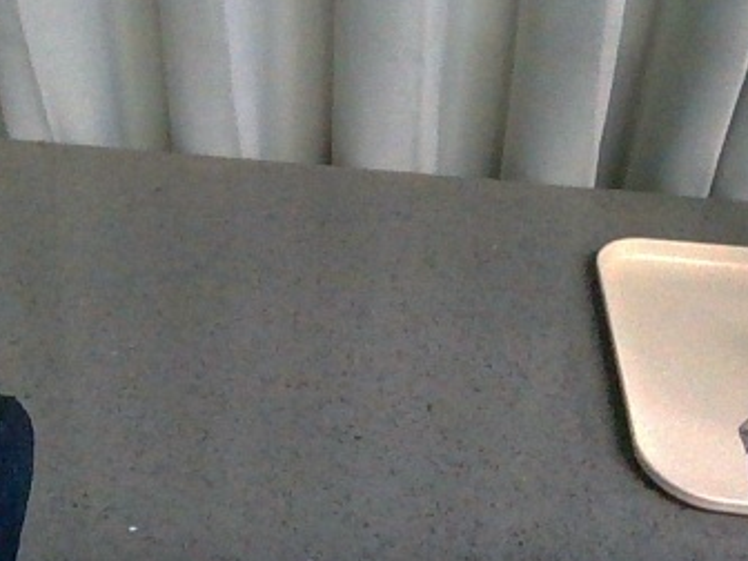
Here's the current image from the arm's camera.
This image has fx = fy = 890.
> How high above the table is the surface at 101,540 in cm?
Around 0.0 centimeters
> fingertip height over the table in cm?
Around 23.6 centimeters
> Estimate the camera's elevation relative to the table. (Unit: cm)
Around 30.5 centimeters
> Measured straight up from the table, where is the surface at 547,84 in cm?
Around 9.0 centimeters
